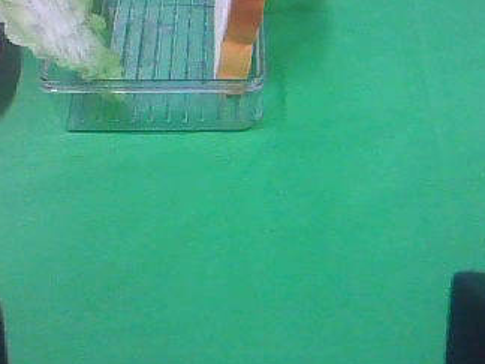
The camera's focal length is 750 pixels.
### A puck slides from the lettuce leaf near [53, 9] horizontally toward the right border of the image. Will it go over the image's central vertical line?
yes

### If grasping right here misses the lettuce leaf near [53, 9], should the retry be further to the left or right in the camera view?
left

